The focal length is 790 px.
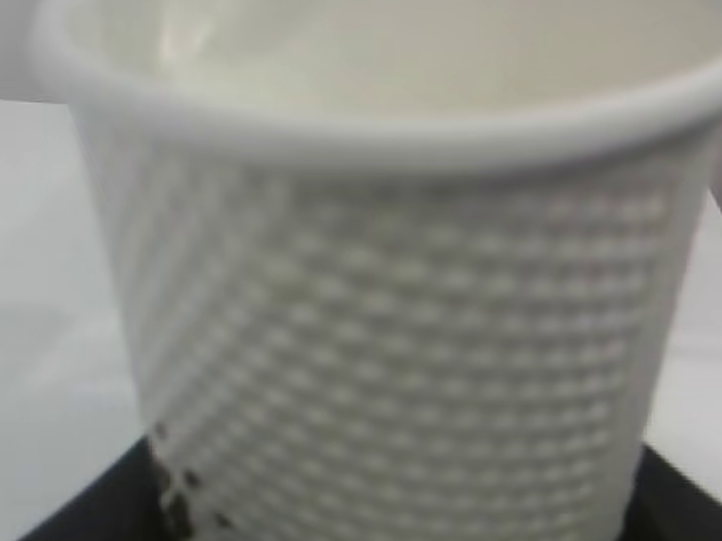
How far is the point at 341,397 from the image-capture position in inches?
2.56

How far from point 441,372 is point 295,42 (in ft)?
0.252

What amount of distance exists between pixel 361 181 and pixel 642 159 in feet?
0.072

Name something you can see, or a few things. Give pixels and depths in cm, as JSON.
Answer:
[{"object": "cup", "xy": [407, 314], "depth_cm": 6.0}]

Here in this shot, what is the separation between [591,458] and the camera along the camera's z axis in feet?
0.254

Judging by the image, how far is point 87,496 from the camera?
0.299 feet

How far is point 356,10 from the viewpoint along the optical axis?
12.6 centimetres

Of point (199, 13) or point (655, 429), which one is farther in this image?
point (655, 429)

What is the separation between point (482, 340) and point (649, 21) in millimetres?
67

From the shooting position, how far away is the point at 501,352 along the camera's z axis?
6.4 cm

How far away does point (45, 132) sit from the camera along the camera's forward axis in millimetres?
603

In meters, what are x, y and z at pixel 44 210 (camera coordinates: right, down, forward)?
(-0.189, -0.036, 0.475)

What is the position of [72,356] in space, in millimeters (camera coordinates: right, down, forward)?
(-123, 37, 342)

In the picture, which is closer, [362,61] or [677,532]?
[677,532]

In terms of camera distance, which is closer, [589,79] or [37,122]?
[589,79]

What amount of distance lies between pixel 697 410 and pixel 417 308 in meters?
0.294

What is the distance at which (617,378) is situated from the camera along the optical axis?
7.3cm

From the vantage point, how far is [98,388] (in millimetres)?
323
